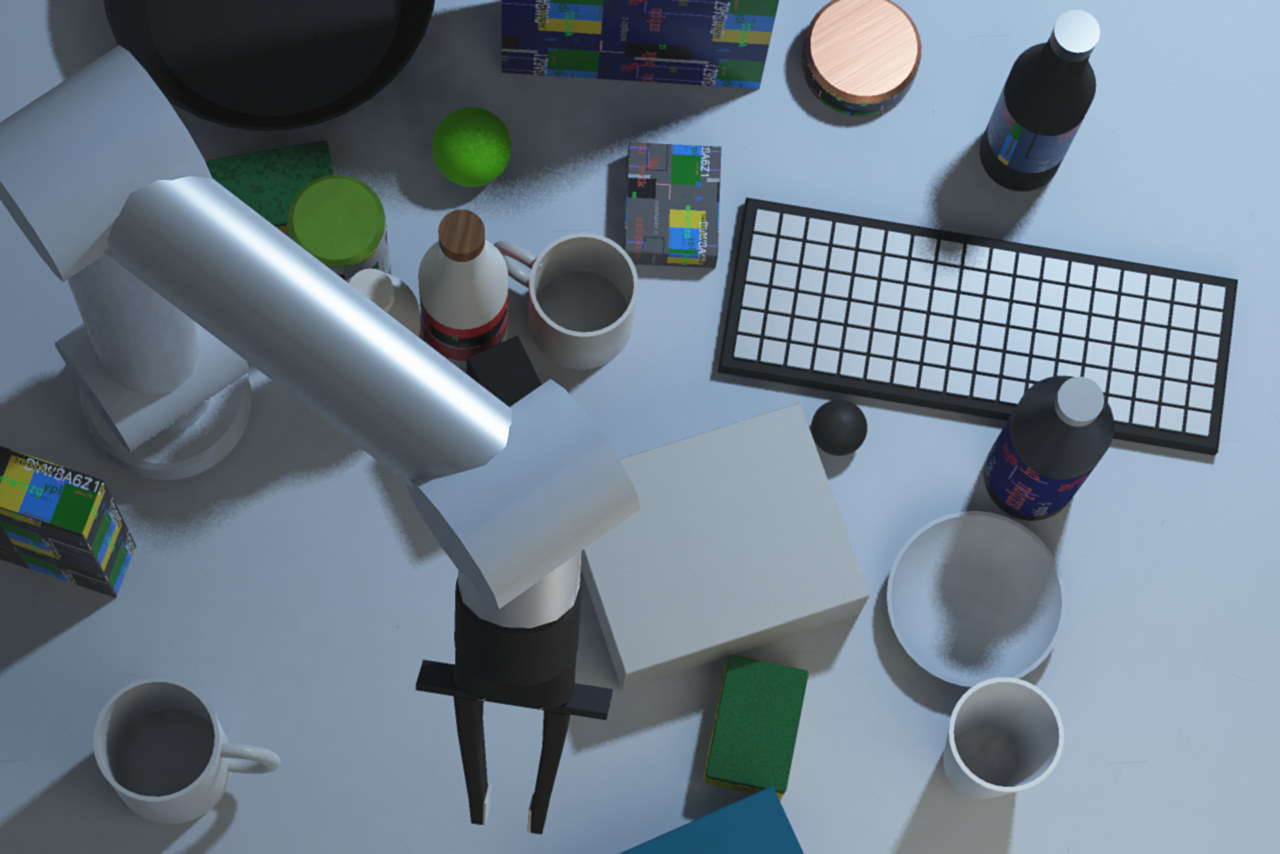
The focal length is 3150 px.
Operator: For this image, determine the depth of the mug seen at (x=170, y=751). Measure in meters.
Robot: It's about 2.14 meters away.
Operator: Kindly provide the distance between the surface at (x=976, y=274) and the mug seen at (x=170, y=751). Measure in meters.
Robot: That's roughly 0.66 meters.
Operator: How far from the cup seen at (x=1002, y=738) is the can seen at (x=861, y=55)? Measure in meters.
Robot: Roughly 0.50 meters in a straight line.
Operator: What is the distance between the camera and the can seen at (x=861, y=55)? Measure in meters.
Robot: Looks like 2.26 meters.
